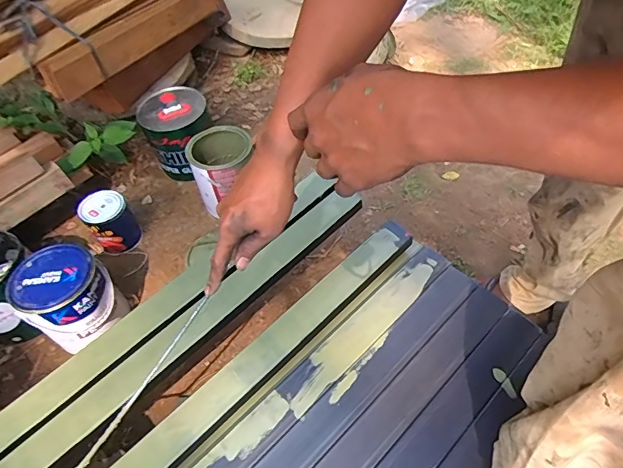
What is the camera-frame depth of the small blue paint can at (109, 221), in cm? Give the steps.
Edge pixels: (90, 193), (132, 249)
Actual span across the line of sight ≈ 17.9 cm
Span in the image = √((132 − 90)² + (249 − 193)²) = 70 px
Focal length ≈ 450 px
Distance = focal length × actual span ÷ span in the image = 450 × 17.9 ÷ 70 = 115.1 cm
